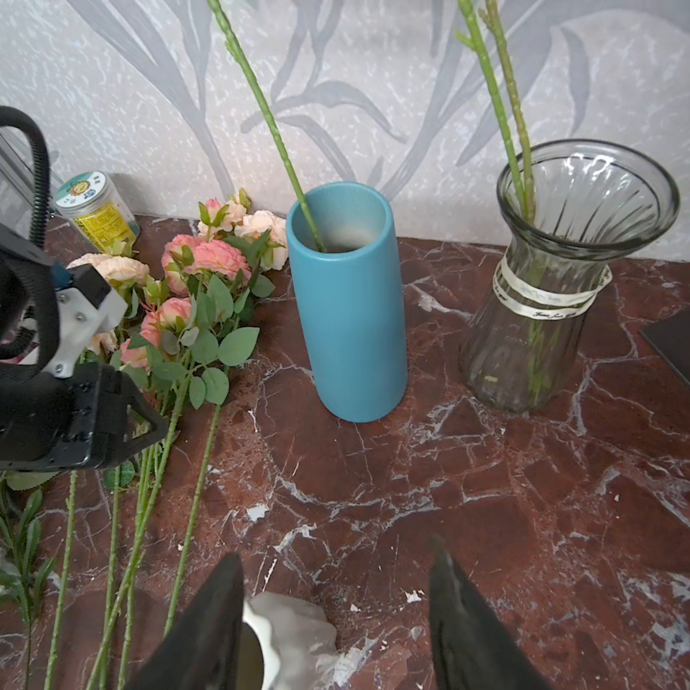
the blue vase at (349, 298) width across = 77 mm.
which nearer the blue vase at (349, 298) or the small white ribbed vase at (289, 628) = The small white ribbed vase.
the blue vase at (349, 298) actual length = 214 mm.
